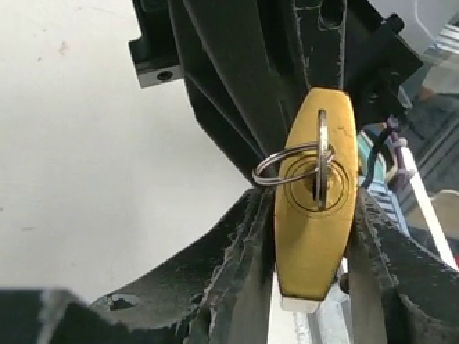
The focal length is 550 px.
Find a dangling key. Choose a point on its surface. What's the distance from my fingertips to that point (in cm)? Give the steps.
Where the fingertips would meet: pixel (310, 200), depth: about 14.9 cm
Dangling key: pixel (316, 204), depth: about 11.7 cm
Forward = object depth - fingertip depth = 11.7 - 14.9 = -3.2 cm
Right of the fingertips: about 0.1 cm
Down from the fingertips: about -0.3 cm
Straight-line distance = sqrt(forward^2 + right^2 + down^2) = sqrt((-3.2)^2 + 0.1^2 + (-0.3)^2) = 3.2 cm
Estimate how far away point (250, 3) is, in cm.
14.6
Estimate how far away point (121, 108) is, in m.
0.42
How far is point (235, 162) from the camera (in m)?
0.20
